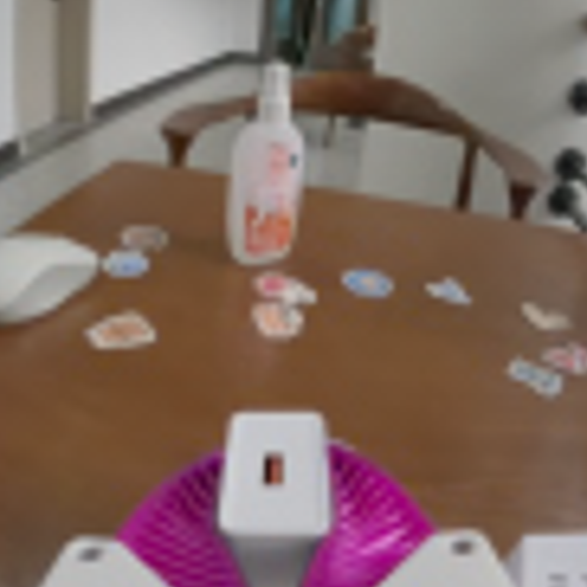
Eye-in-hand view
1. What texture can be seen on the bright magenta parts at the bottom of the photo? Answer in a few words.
Rows of ridges
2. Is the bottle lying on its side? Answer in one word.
No
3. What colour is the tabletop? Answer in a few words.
Brown
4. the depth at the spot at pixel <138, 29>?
approximately 401.5 centimeters
